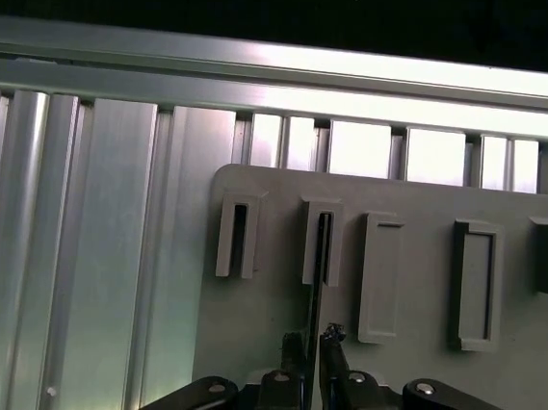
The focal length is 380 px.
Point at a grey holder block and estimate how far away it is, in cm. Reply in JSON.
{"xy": [480, 245], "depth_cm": 17.8}
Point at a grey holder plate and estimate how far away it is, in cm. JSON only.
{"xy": [439, 269], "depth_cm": 18.5}
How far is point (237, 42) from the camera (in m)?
0.191
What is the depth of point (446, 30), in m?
1.015
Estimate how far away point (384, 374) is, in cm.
18.2
